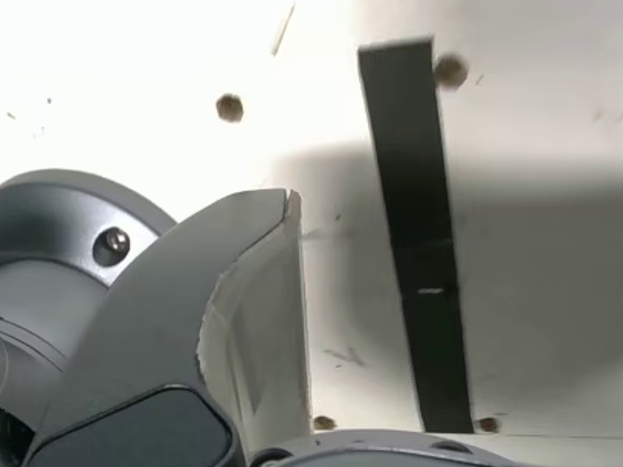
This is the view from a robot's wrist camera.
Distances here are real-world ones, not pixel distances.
Q1. Between point (529,344) and point (591,295), how far is it? Roughly is fine.
A1. 1 in

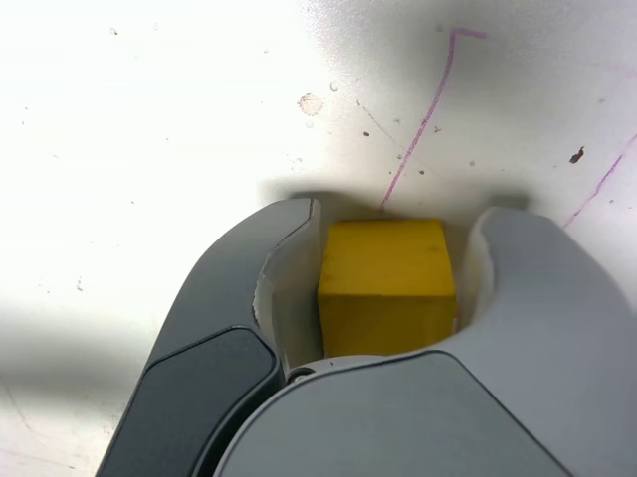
Q2. Between point (587,206) and point (610,25), how far is it?
A: 4 in B: 7 in C: 2 in D: 12 in
A2. C: 2 in

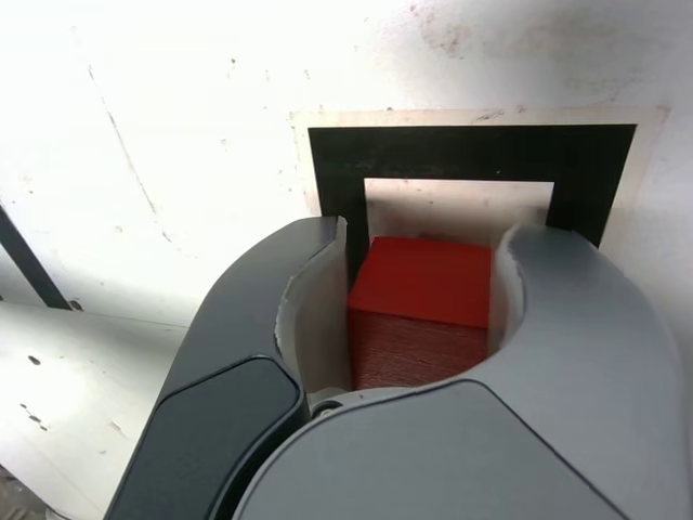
Q3. Between point (42,70) and point (104,80), how far is it? Roughly is fine.
A3. 1 in

